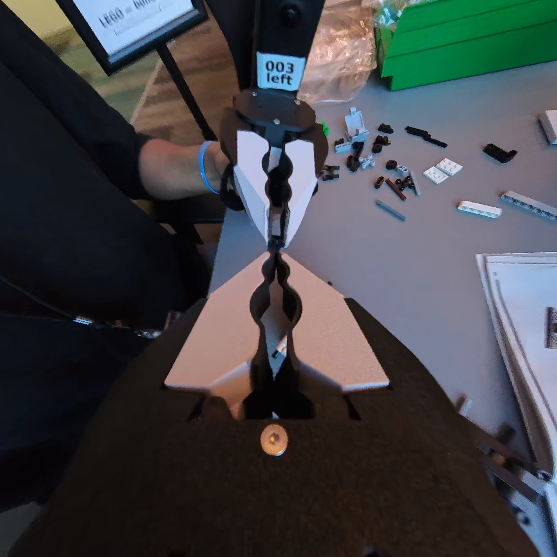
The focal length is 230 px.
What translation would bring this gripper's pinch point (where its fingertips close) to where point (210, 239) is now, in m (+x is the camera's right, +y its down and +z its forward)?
(-0.353, -0.189, 1.068)

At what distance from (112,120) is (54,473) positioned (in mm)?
439

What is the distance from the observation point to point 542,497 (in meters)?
0.172

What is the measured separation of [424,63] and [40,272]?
0.544 metres

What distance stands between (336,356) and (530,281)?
0.277 m

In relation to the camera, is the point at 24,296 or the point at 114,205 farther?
the point at 114,205

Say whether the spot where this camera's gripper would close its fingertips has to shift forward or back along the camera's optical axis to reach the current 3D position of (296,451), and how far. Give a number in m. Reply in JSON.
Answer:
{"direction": "back", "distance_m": 0.104}

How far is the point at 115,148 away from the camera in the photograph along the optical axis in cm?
33.6

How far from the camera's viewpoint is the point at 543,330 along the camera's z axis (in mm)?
207

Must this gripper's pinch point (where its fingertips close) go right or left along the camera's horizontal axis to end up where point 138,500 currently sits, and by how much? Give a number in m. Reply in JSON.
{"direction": "left", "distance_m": 0.024}

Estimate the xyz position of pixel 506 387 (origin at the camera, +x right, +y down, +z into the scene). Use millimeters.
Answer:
(198, 94, 203)

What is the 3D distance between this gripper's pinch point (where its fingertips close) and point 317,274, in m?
0.142

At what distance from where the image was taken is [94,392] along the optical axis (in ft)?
0.847

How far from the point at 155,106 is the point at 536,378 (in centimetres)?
272.0

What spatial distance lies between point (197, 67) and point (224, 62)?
0.268m

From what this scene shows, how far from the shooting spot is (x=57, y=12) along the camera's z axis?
114.55 inches

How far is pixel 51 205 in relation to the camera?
0.739ft

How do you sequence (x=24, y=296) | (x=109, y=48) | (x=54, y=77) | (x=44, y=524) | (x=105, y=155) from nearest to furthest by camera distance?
(x=44, y=524) < (x=24, y=296) < (x=54, y=77) < (x=105, y=155) < (x=109, y=48)

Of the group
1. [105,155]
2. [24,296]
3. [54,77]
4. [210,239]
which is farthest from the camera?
[210,239]

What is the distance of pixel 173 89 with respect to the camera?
2066 millimetres

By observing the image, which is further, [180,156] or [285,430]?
[180,156]

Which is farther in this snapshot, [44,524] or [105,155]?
[105,155]

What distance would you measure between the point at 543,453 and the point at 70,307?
16.93 inches

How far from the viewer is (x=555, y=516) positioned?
6.43 inches

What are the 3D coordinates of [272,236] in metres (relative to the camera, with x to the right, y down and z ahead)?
(-0.004, -0.028, 0.157)

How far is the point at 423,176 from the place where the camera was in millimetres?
305

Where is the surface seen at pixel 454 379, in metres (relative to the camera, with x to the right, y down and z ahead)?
(0.160, 0.092, 0.213)
